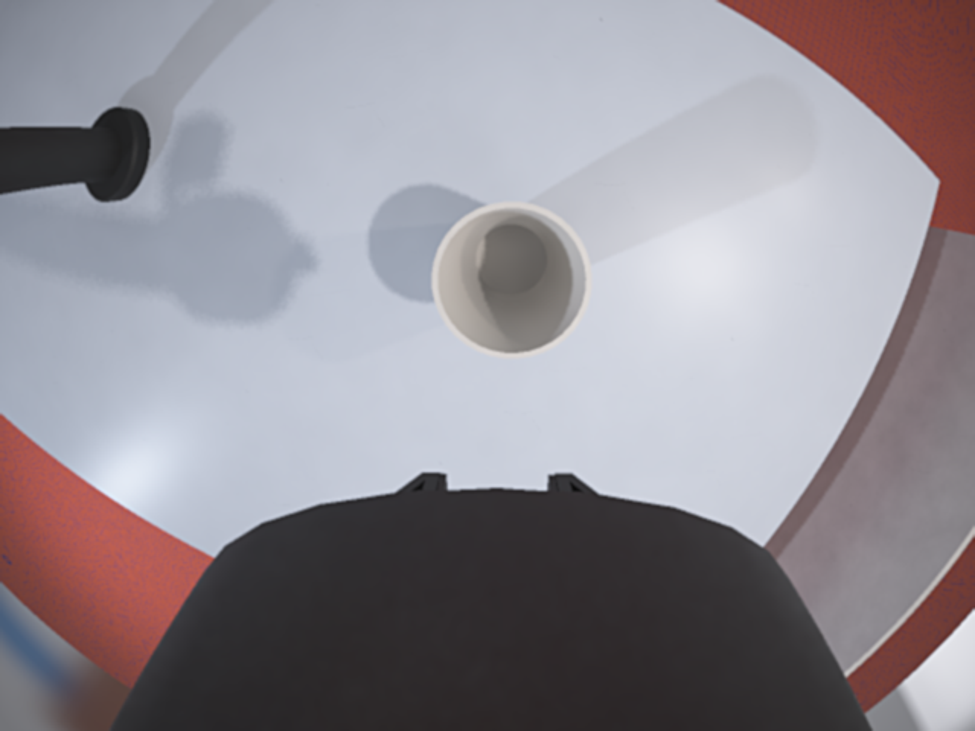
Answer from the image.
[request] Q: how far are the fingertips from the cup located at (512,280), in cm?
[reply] 22.1 cm
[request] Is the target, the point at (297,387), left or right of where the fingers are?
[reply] Left
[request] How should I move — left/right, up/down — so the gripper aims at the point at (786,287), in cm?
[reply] Right by 23.3 cm, up by 1.4 cm
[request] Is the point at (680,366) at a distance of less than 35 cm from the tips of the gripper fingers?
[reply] Yes
